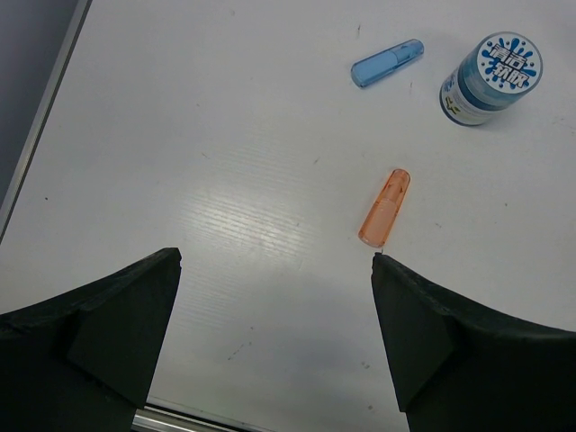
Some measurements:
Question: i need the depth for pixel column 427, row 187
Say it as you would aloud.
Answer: Thirty-seven centimetres.

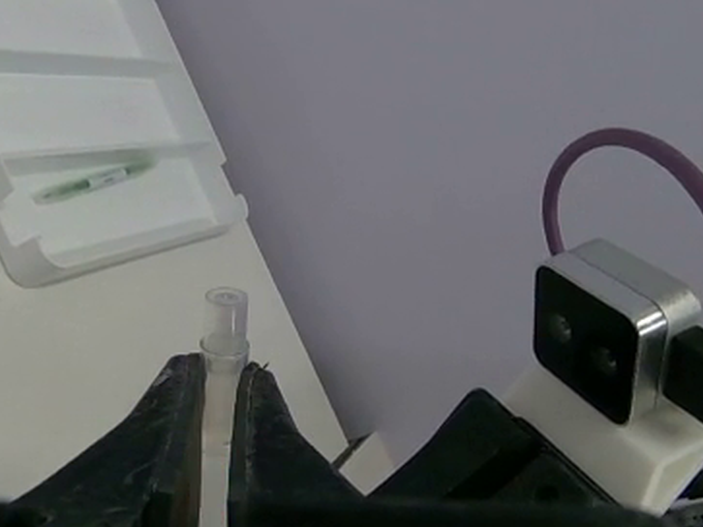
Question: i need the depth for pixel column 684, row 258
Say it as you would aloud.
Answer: Sixty-six centimetres.

